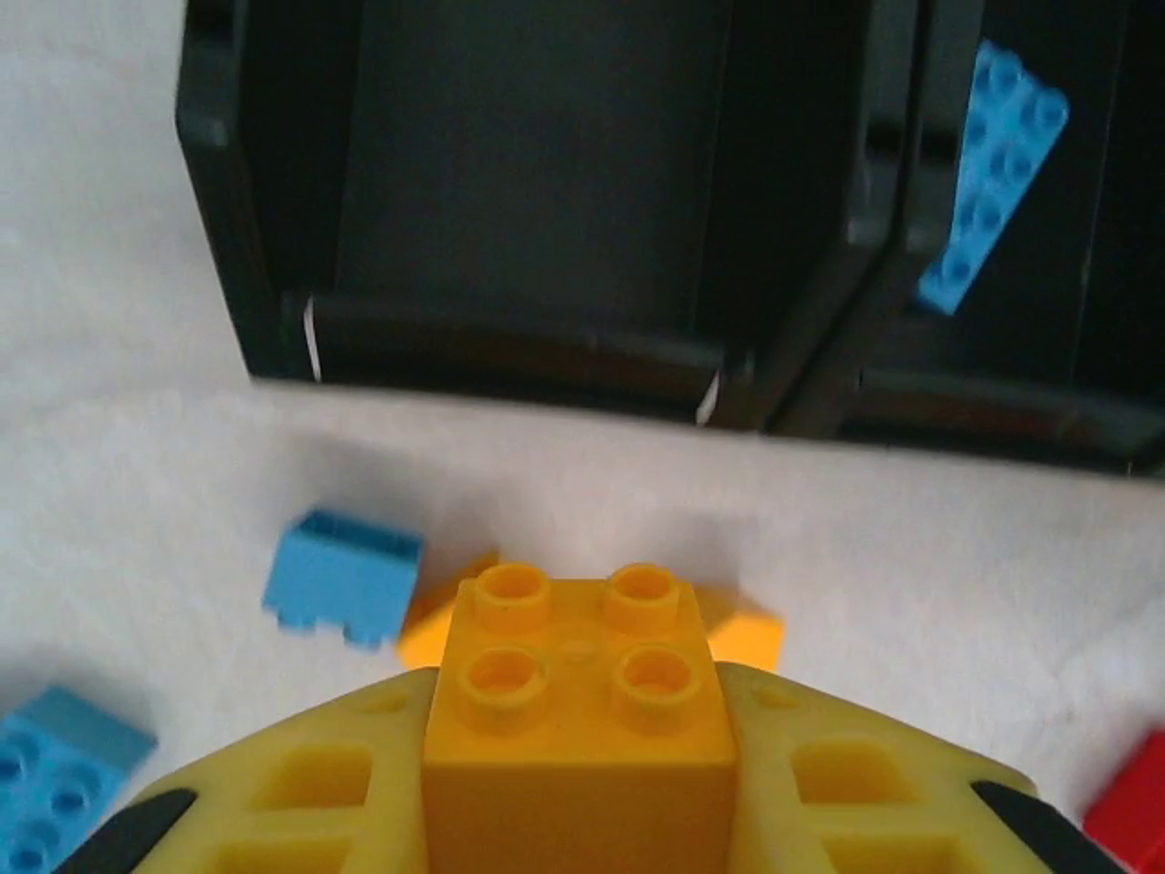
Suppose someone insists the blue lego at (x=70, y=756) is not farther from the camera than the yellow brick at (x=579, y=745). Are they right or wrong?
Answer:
wrong
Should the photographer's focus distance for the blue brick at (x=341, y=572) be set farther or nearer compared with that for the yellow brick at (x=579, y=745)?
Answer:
farther
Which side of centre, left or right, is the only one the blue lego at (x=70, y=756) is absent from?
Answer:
right
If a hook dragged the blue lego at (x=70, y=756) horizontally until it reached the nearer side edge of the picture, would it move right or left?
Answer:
left
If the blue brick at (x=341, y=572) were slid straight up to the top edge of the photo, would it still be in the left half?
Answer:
yes
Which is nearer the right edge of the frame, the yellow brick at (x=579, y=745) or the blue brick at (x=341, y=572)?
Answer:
the yellow brick
